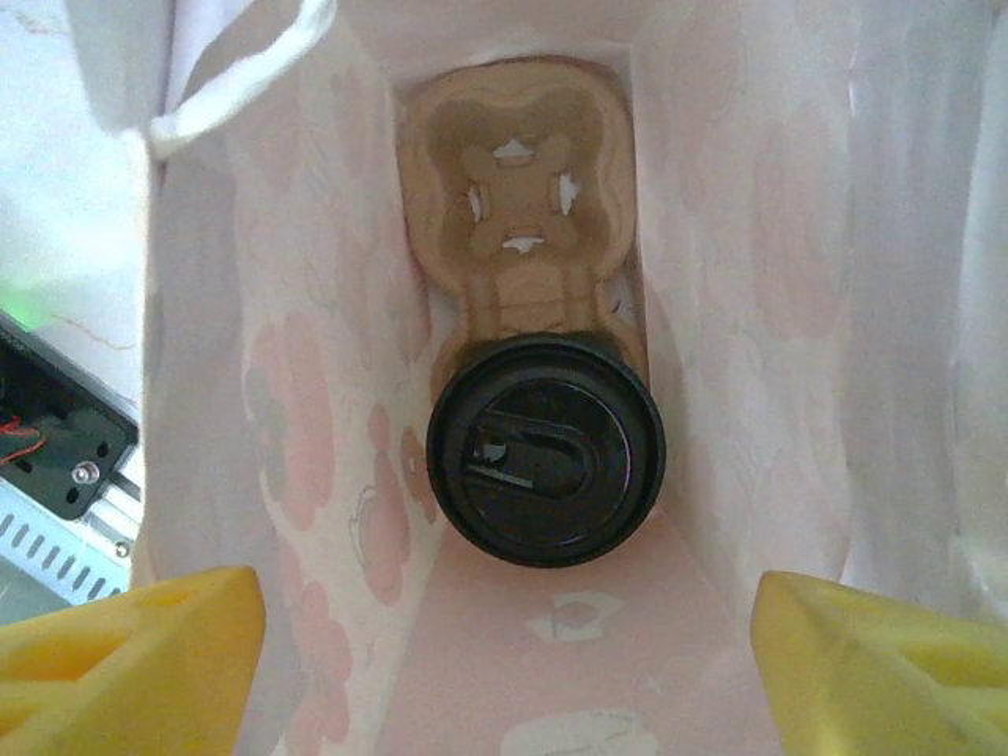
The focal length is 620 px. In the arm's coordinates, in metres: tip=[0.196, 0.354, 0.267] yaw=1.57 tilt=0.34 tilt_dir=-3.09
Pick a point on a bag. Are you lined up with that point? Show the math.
Bag: at (323, 410)
Going straight down, the gripper lands at: (515, 429)
Offset right in the image ≈ -0.051 m
Offset up in the image ≈ 0.016 m
Image right, in the arm's axes = (cos(yaw), sin(yaw)) = (cos(1.57), sin(1.57)) = (0.001, 1.000)
Image up, in the arm's axes = (-sin(yaw), cos(yaw)) = (-1.000, 0.001)
Move = offset right · image right + offset up · image up = -0.051 · (0.001, 1.000) + 0.016 · (-1.000, 0.001) = (-0.016, -0.051) m
Target = tip + move = (0.196, 0.354) + (-0.016, -0.051) = (0.180, 0.303) m
Distance to move = √((-0.016)² + (-0.051)²) = 0.053 m
Lined up (within 0.02 m)? 0.053 ≥ 0.02, so no
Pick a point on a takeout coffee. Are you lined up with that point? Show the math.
Takeout coffee: at (547, 449)
Going straight down, the gripper lands at: (515, 429)
Offset right in the image ≈ 0.011 m
Offset up in the image ≈ -0.007 m
Image right, in the arm's axes = (cos(yaw), sin(yaw)) = (cos(1.57), sin(1.57)) = (0.001, 1.000)
Image up, in the arm's axes = (-sin(yaw), cos(yaw)) = (-1.000, 0.001)
Move = offset right · image right + offset up · image up = 0.011 · (0.001, 1.000) + (-0.007) · (-1.000, 0.001) = (0.007, 0.011) m
Target = tip + move = (0.196, 0.354) + (0.007, 0.011) = (0.203, 0.365) m
Distance to move = √(0.007² + 0.011²) = 0.013 m
Lined up (within 0.02 m)? 0.013 < 0.02, so yes
